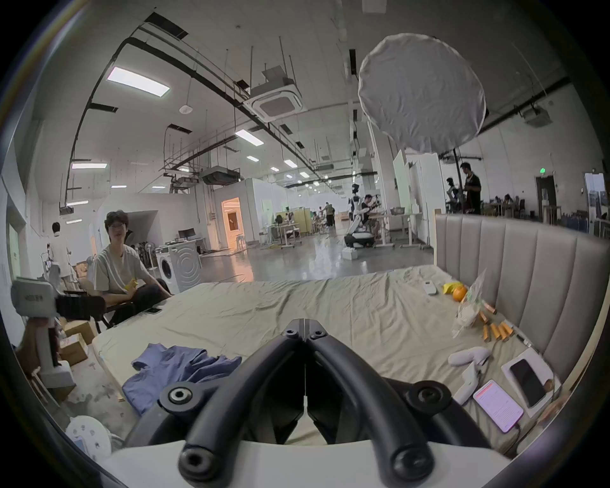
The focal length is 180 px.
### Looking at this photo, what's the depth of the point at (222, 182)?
roughly 703.6 centimeters

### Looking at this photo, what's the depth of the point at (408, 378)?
roughly 33.7 centimeters

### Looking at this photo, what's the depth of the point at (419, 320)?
roughly 56.0 centimeters

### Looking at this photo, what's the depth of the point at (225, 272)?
roughly 398.4 centimeters

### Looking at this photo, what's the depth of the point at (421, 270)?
roughly 101.5 centimeters

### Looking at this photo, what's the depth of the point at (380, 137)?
roughly 520.0 centimeters

